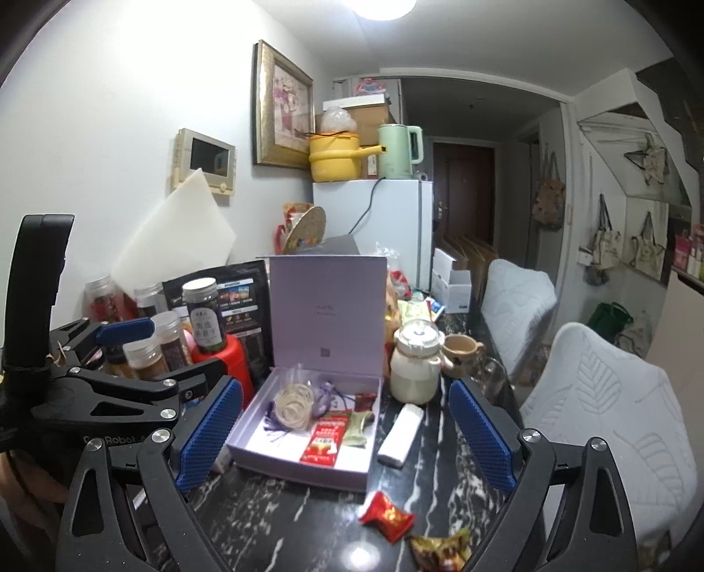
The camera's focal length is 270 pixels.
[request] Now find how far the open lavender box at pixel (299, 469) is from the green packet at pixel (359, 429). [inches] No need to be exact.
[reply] They're about 5in apart.
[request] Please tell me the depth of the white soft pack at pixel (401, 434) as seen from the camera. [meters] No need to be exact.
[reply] Approximately 0.41m.
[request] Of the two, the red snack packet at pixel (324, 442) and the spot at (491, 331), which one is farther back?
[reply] The spot at (491, 331) sits farther back.
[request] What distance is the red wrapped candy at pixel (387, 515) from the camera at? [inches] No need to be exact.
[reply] Estimated at 10in.
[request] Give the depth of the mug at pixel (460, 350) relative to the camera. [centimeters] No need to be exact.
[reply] Somewhere near 59cm.
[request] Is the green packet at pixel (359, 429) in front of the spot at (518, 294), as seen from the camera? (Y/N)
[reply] Y
